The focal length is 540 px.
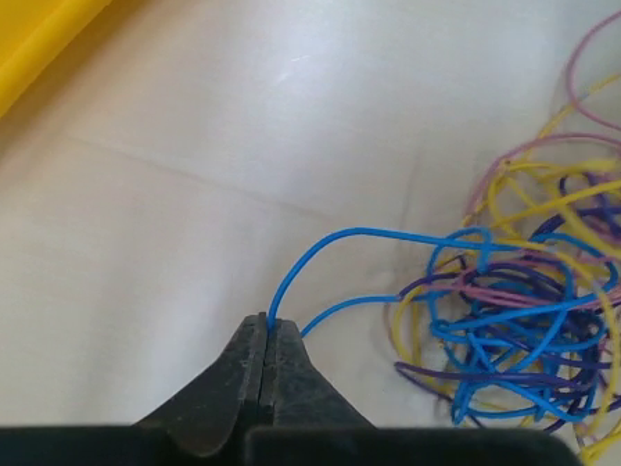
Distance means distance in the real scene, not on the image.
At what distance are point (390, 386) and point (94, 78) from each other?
152mm

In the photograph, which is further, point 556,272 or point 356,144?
point 356,144

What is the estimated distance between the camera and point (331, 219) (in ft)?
0.636

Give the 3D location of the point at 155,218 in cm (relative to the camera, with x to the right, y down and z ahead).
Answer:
(-5.5, -0.5, 19.3)

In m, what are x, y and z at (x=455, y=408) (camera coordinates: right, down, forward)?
(0.050, 0.061, 0.186)

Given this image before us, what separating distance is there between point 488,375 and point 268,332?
80 millimetres

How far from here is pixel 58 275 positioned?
191 millimetres

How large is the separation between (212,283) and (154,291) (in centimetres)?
2.1

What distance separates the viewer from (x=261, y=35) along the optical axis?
0.640 feet

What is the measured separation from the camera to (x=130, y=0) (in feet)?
0.638

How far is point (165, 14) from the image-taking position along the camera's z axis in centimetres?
19.4

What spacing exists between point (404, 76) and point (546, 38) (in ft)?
0.171

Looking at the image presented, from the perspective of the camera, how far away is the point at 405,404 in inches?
7.59

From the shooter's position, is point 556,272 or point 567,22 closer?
point 556,272

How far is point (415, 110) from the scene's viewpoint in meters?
0.196

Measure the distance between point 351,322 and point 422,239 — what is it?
3.8cm

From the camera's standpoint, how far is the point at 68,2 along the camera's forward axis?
0.160 m

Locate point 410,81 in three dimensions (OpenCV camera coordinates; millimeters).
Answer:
(35, -53, 196)

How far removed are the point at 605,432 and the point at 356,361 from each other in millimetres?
93

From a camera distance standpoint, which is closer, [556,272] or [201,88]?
[556,272]

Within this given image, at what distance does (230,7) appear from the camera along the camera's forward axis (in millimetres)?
195
